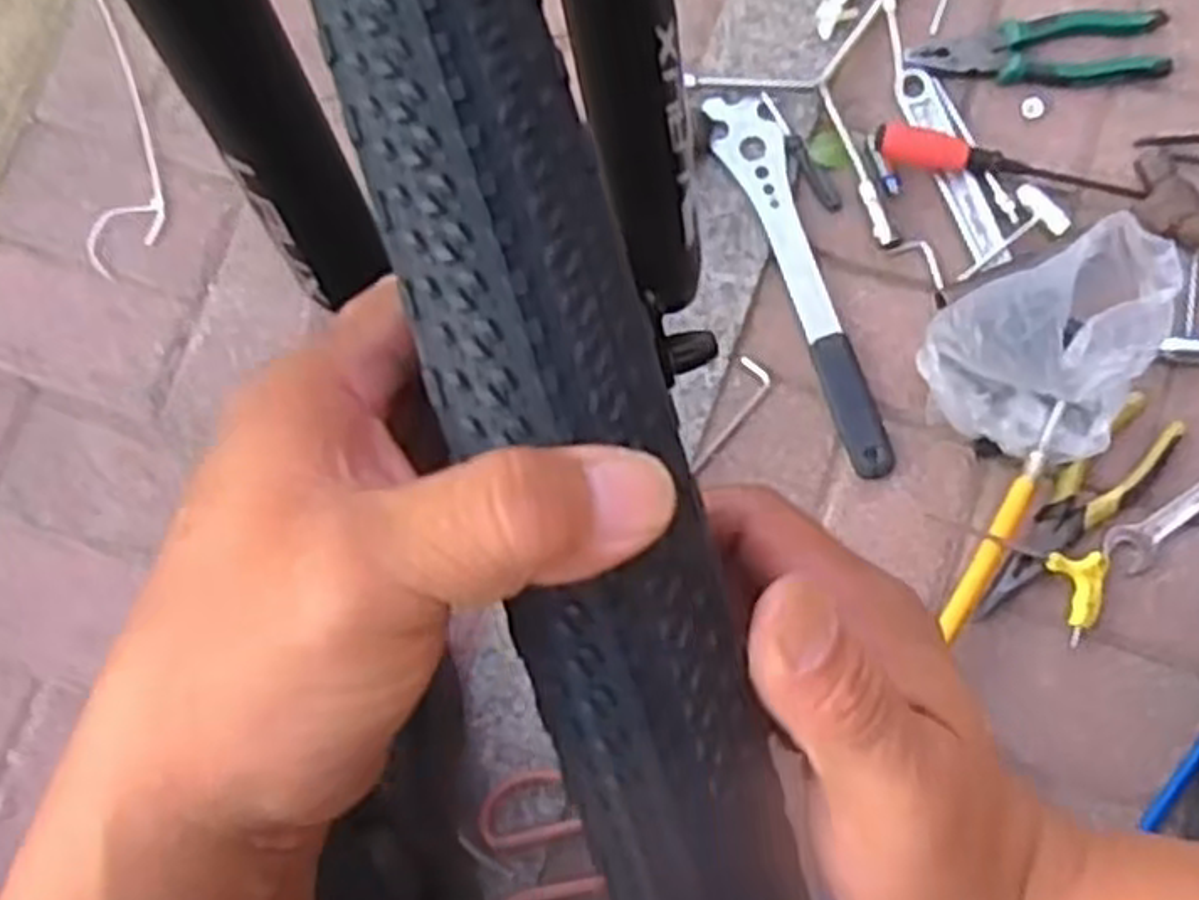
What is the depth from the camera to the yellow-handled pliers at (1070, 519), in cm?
77.9
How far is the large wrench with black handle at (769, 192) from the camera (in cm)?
81.6
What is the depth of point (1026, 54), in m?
0.816
